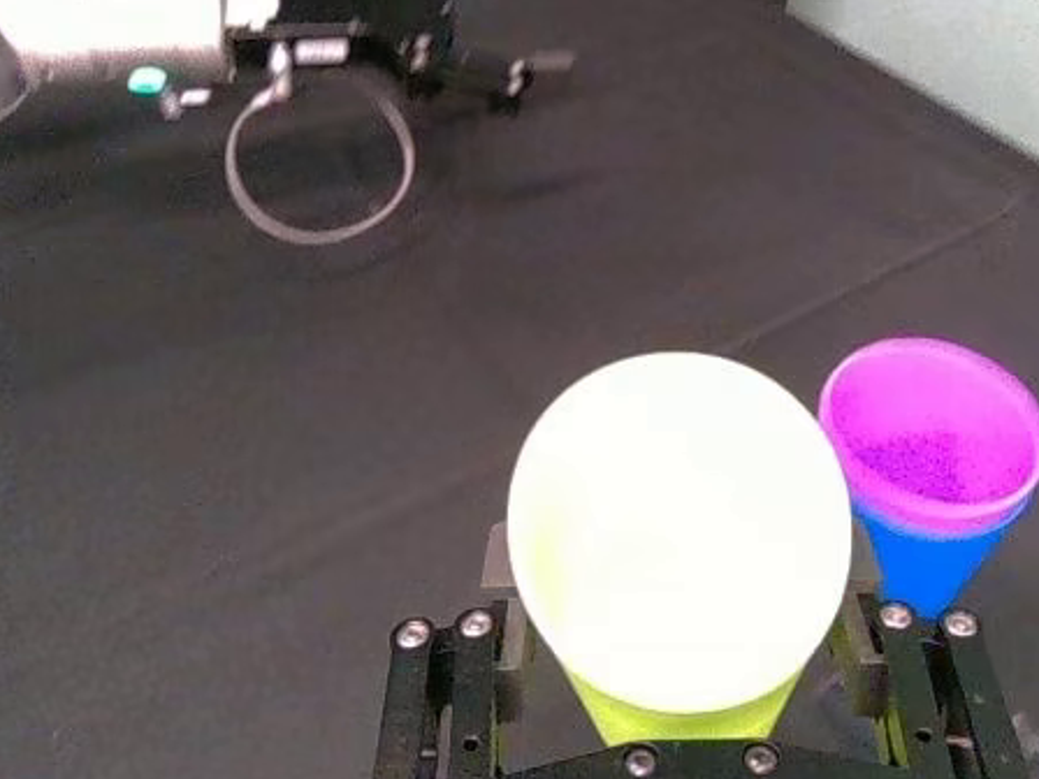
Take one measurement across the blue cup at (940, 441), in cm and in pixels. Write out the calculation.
Physical size ≈ 6.9 cm
Endpoints: (904, 339), (983, 562)
Apparent size = √((983 − 904)² + (562 − 339)²) = 237 px
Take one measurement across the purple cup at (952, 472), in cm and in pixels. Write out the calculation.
Physical size ≈ 6.8 cm
Endpoints: (902, 339), (984, 556)
Apparent size = √((984 − 902)² + (556 − 339)²) = 232 px
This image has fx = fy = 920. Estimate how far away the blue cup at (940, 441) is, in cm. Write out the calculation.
Distance from the camera = focal length × physical size ÷ apparent size = 920 × 6.9 ÷ 237 = 26.8 cm
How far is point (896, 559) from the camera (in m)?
0.263
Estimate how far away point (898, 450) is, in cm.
31.1
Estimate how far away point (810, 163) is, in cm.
53.3
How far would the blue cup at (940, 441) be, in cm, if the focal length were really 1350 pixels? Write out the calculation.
Distance from the camera = focal length × physical size ÷ apparent size = 1350 × 6.9 ÷ 237 = 39.3 cm
